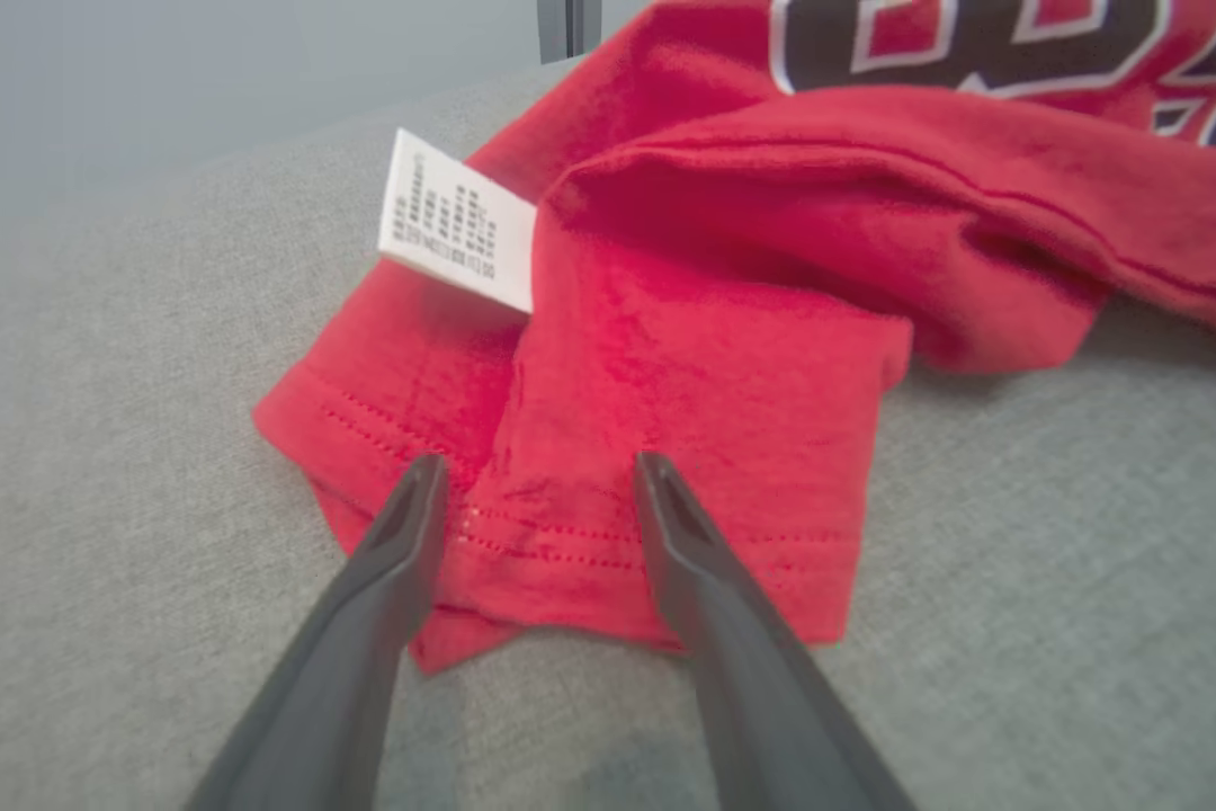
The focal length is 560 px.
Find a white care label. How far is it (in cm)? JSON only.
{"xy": [454, 232], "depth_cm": 9.8}
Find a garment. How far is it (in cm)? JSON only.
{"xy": [804, 226], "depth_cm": 10.4}
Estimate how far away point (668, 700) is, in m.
0.092
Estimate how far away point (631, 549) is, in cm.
9.7
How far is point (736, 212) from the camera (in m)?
0.108
